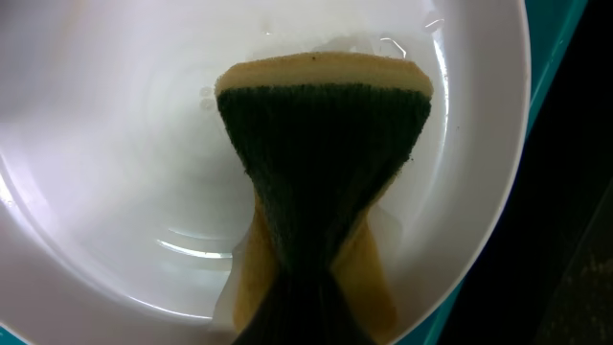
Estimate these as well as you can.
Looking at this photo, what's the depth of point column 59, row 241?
0.112 m
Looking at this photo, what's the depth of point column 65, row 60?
0.103 m
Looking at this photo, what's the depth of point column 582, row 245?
0.111 m
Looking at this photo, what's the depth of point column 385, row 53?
0.100 m
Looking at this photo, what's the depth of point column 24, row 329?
0.104 m
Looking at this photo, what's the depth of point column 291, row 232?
0.078 m
